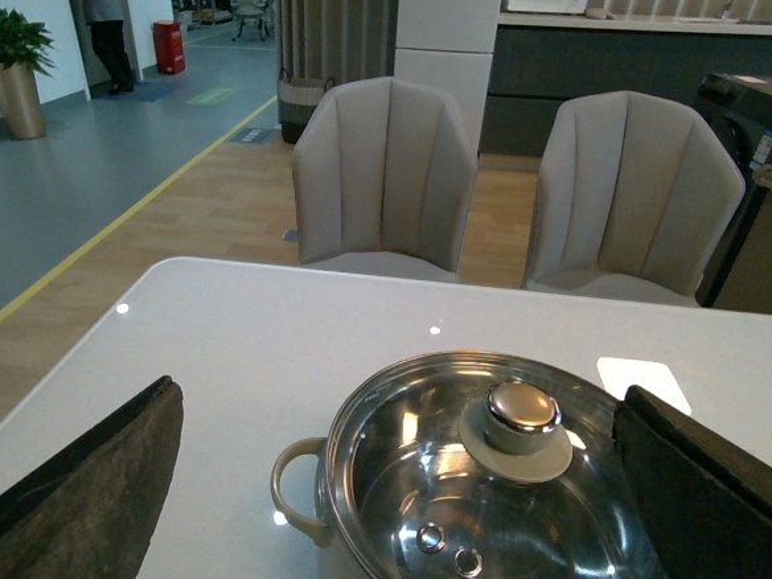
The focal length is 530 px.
Query: Work out whether, in its camera frame, the gripper shifts up or down to point straight at the knob near (521, 413).
Result: down
Query: What's the forward offset of the pot near (321, 491) from the fingertips along the tool axis? (in centimeters) Just the number.
Result: 15.3
Query: I need to line up with the pot near (321, 491). How far sideways? (in centimeters)
Result: left 2.5
Query: Would a 7.7 cm advance of the TCP along its approach vector fall short of the knob near (521, 413)? Write 1 for yes and 0 for no.
Result: 1
Query: What's the sideways correction so the jaws line up with the knob near (521, 413)? (in centimeters)
Result: right 9.5
